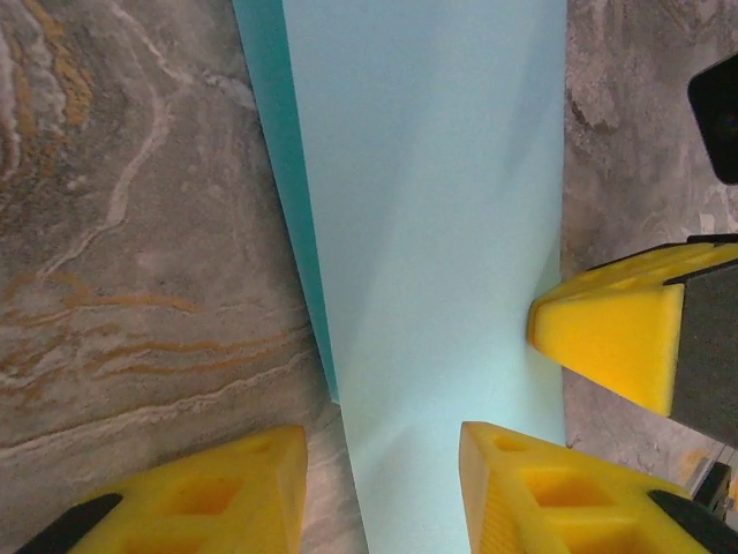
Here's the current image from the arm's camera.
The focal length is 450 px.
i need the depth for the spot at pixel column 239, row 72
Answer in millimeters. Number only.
76
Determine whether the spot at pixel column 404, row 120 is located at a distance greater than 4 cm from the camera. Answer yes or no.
Yes
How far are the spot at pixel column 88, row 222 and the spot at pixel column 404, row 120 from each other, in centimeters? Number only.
6.5
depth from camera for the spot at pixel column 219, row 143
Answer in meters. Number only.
0.075
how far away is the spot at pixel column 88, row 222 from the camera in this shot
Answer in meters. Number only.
0.065
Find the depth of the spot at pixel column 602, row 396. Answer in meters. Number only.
0.198
